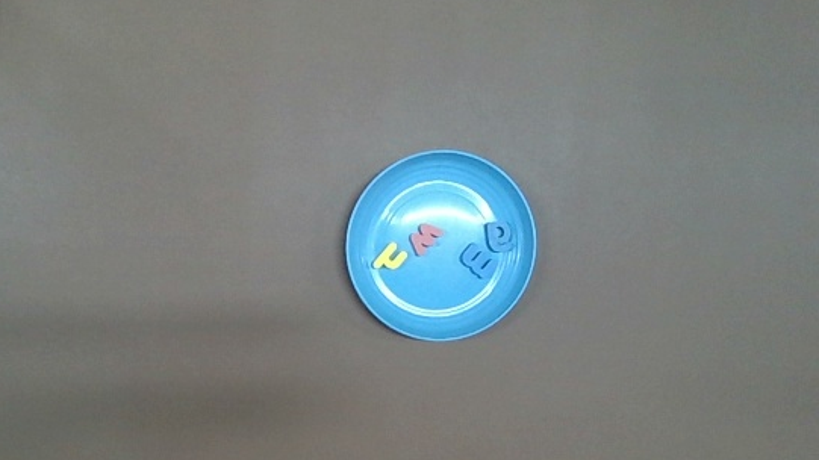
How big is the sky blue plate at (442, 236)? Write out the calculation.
Physical span ≈ 19.6 cm
Edges: (442, 150), (442, 339)
Apparent span = 339 - 150 = 189 px
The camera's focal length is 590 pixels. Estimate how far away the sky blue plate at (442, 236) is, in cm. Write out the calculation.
Distance = focal length × physical span / apparent span = 590 × 19.6 / 189 = 61.2 cm
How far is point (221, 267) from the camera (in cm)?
63.2
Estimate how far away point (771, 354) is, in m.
0.64
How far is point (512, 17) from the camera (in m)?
0.60
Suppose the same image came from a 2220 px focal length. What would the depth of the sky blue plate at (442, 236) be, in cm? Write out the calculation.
Distance = focal length × physical span / apparent span = 2220 × 19.6 / 189 = 230.2 cm
